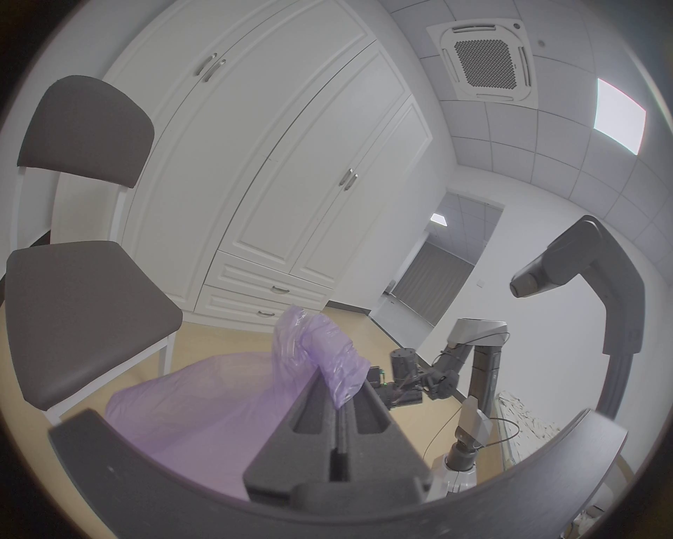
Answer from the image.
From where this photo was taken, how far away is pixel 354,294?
around 2.422 metres

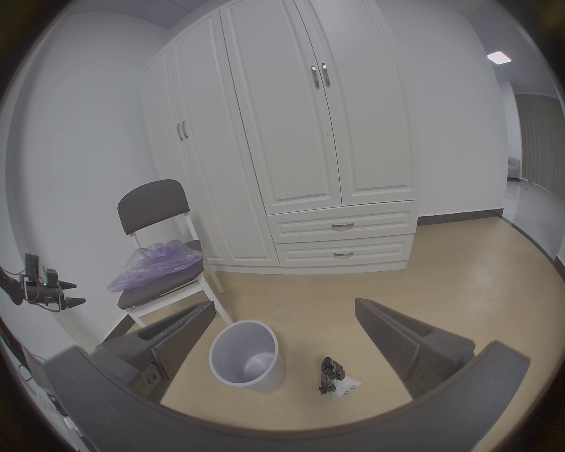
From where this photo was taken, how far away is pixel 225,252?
around 1.057 metres

